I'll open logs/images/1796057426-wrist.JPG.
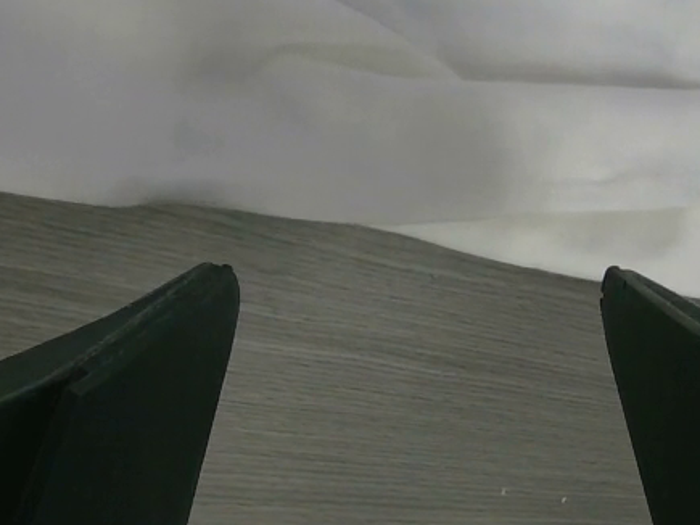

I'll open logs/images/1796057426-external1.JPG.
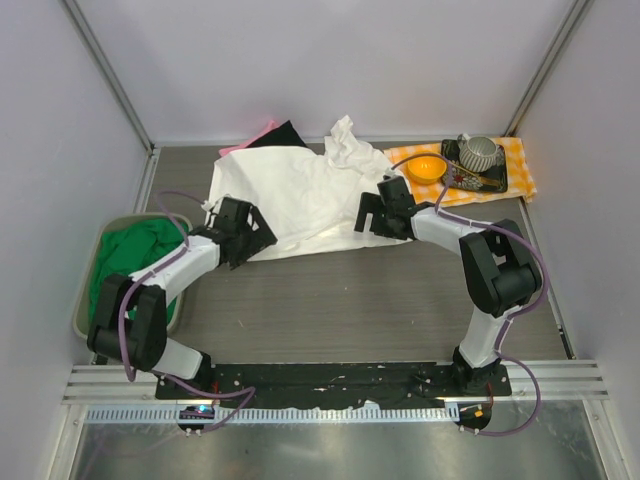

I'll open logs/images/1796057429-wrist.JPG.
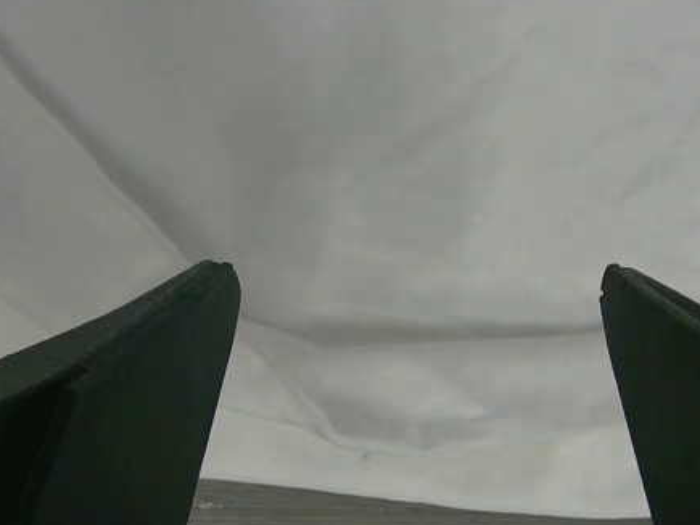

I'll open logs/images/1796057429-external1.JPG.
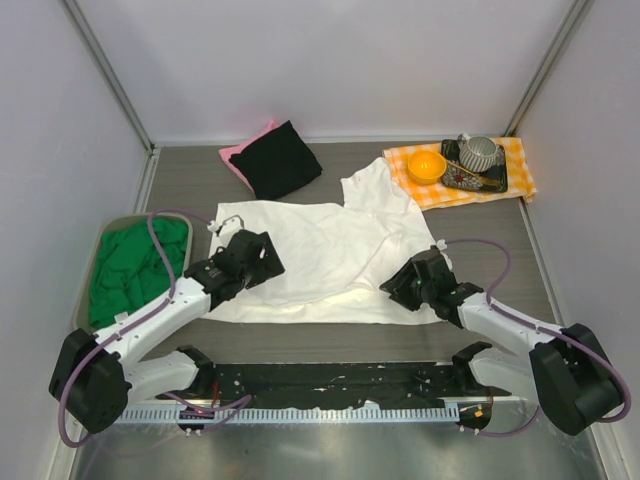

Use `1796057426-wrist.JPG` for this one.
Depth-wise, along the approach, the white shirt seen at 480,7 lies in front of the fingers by 8 cm.
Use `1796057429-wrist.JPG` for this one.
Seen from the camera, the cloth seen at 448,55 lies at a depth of 22 cm.
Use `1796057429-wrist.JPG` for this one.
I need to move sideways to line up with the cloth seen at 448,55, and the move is 1 cm to the right.
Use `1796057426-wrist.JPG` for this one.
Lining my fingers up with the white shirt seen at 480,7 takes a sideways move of 2 cm to the right.
